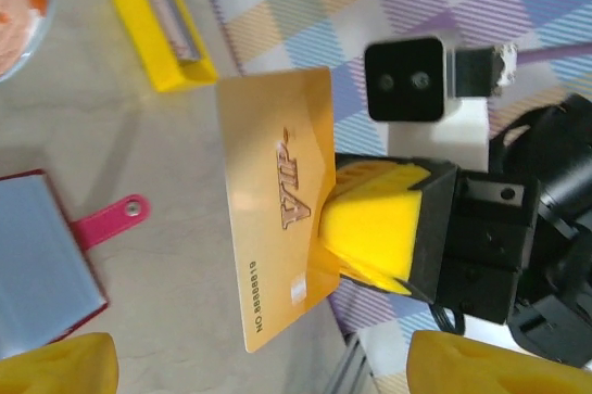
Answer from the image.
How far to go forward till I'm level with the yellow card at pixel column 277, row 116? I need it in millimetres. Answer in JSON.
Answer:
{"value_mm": 58}
